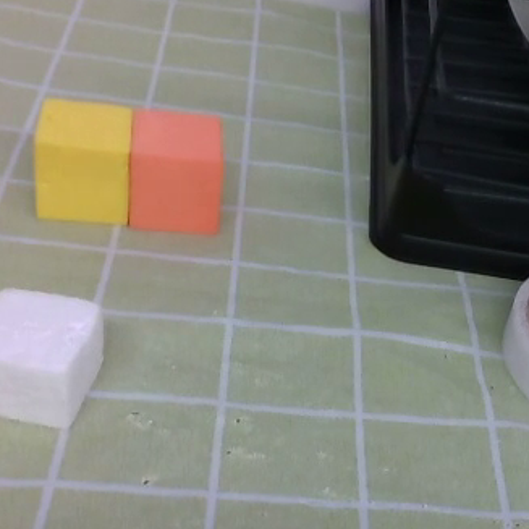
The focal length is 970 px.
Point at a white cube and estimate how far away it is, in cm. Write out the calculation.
Position in the image: (34, 356)
Edge pixels: (19, 419), (44, 294)
Span in the image = sqrt((44 - 19)^2 + (419 - 294)^2) = 127 px
True span ≈ 4.4 cm
Distance from the camera = focal length * true span / span in the image = 970 * 4.4 / 127 = 33.6 cm
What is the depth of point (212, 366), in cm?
37.4
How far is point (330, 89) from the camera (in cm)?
56.9
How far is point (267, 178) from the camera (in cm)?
48.3
